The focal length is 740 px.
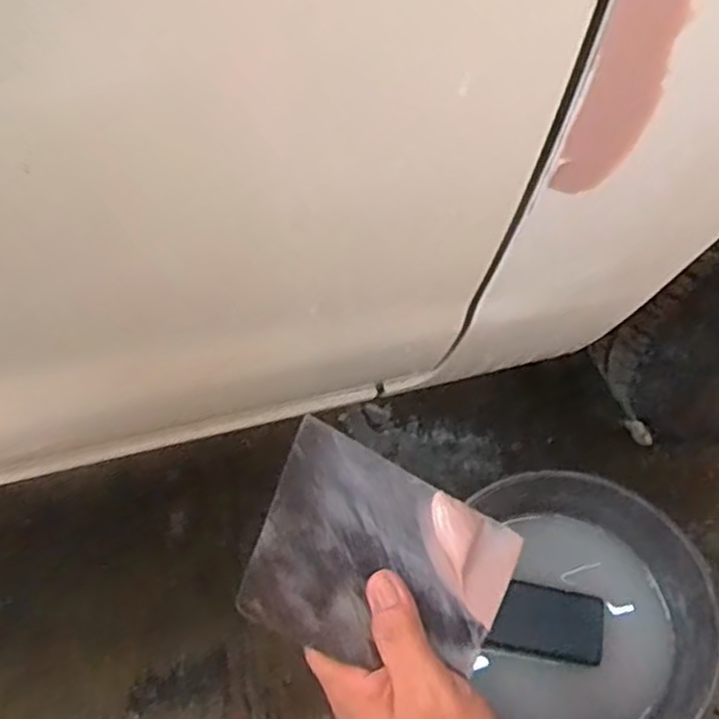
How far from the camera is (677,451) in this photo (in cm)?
90.2

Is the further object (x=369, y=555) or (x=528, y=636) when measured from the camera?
(x=528, y=636)

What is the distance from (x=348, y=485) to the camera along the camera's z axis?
1.185ft

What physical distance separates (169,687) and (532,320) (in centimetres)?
58.9

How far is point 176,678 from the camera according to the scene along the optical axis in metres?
0.80

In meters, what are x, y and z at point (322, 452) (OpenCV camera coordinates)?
(-0.018, 0.045, 0.358)

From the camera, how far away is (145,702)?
784 millimetres

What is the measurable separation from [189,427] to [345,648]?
24.1 centimetres

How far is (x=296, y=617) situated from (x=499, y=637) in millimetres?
334

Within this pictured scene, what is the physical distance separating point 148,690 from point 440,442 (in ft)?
1.44

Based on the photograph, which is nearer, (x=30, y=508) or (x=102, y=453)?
(x=102, y=453)

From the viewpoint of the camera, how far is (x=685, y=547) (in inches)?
23.80

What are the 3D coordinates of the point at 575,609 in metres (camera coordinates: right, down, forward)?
(0.190, 0.220, 0.645)

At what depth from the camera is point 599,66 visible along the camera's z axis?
29.5 centimetres

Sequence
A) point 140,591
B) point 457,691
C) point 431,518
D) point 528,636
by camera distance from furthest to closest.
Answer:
point 140,591, point 528,636, point 431,518, point 457,691

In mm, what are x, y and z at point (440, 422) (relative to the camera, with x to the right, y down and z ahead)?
(104, 81, 939)

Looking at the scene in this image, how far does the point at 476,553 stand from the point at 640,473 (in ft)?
1.94

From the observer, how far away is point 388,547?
0.36 metres

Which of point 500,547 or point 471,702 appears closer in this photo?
point 471,702

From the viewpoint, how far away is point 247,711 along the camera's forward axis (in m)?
0.76

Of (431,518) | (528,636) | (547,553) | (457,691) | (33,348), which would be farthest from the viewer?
(547,553)

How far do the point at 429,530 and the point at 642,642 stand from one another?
0.42 m

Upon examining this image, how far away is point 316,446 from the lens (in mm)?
356
